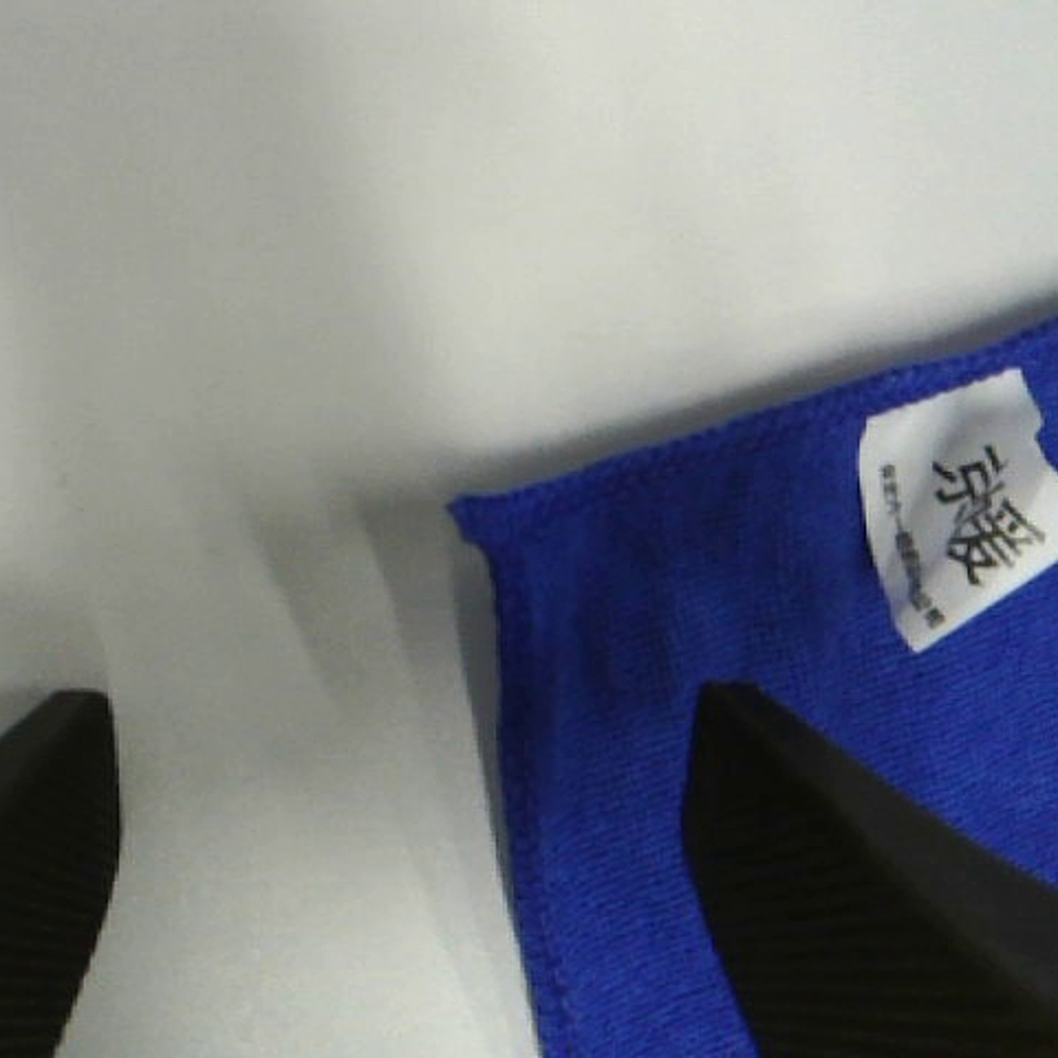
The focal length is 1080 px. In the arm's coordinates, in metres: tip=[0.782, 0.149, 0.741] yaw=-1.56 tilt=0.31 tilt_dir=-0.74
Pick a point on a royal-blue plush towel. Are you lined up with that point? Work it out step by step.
Royal-blue plush towel: at (662, 571)
Spot straight below the gripper: (360, 705)
Error right in the image: about 0.041 m
Error up in the image: about 0.016 m
Image right, in the arm's axes = (cos(yaw), sin(yaw)) = (cos(-1.56), sin(-1.56)) = (0.011, -1.000)
Image up, in the arm's axes = (-sin(yaw), cos(yaw)) = (1.000, 0.011)
Move = error right * image right + error up * image up = 0.041 * (0.011, -1.000) + 0.016 * (1.000, 0.011) = (0.016, -0.041) m
New position = tip + move = (0.782, 0.149) + (0.016, -0.041) = (0.798, 0.108) m
Length of the move = sqrt(0.016^2 + (-0.041)^2) = 0.044 m
Lined up (within 0.02 m)? 0.044 >= 0.02, so no
